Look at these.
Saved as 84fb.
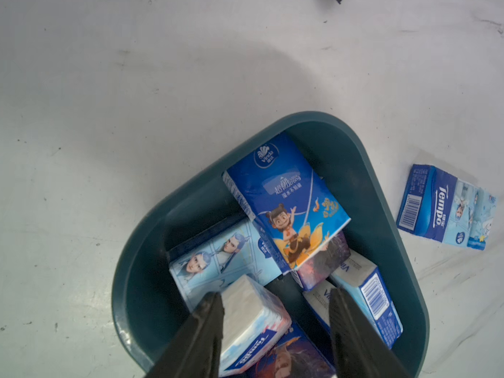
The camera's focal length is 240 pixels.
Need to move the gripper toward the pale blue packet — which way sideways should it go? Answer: Left.
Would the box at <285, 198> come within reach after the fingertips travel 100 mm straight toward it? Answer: Yes.
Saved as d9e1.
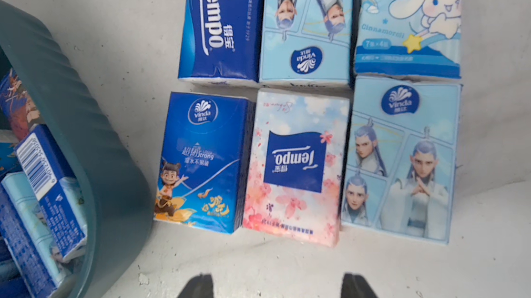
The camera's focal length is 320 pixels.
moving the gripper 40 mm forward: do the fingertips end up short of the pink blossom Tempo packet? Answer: Yes.
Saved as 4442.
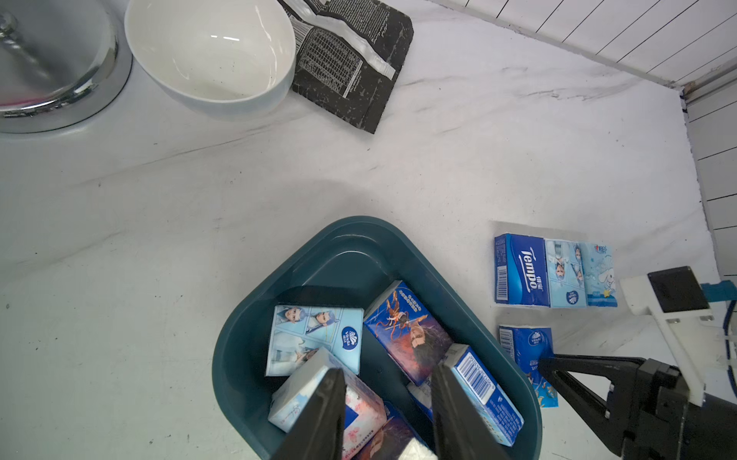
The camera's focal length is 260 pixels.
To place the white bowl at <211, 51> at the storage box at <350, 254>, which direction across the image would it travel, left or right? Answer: Right.
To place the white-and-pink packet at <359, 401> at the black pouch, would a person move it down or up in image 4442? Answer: Up.
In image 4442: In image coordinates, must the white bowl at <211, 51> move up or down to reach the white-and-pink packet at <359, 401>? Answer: Down.
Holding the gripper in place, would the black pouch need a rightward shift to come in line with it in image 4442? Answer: Yes.
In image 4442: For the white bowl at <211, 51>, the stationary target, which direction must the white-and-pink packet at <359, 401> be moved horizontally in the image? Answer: Left.
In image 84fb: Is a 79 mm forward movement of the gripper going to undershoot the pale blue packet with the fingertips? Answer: No.
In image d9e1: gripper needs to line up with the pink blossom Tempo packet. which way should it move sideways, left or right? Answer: Right.
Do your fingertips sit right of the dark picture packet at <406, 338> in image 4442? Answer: No.
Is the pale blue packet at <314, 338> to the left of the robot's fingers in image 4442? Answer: Yes.
